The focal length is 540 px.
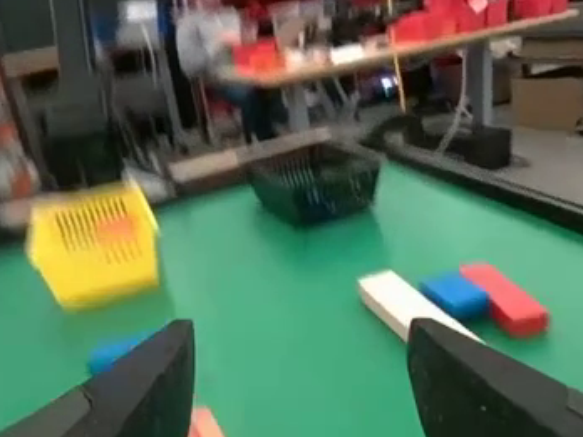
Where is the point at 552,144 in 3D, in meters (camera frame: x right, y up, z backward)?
(1.498, 0.422, -3.263)

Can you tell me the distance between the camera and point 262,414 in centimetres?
32.3

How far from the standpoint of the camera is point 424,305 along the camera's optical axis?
37.4 cm

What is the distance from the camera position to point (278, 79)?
2.231 meters

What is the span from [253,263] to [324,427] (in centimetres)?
23.4

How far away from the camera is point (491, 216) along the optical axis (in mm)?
542

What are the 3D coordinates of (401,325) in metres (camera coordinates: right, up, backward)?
(0.072, -0.072, -0.362)

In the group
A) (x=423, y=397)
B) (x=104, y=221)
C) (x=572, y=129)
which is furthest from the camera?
(x=572, y=129)

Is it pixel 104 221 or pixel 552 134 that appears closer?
pixel 104 221

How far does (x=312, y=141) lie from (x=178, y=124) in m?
3.283

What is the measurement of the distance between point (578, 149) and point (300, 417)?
3.258 metres

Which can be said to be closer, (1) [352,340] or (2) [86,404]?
(2) [86,404]

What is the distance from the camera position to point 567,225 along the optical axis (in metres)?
0.493

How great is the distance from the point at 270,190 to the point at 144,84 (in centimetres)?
337.4

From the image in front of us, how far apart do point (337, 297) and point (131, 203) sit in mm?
265

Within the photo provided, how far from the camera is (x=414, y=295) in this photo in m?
0.388

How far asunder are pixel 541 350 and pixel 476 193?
0.905 feet

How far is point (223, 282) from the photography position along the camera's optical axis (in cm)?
49.2

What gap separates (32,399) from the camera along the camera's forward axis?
36.0cm

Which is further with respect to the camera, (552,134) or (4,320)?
(552,134)

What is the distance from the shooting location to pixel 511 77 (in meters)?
3.643

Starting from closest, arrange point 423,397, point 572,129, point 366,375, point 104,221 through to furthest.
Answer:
point 423,397, point 366,375, point 104,221, point 572,129

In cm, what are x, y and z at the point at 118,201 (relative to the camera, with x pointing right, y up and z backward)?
(-19.3, 1.9, -58.6)
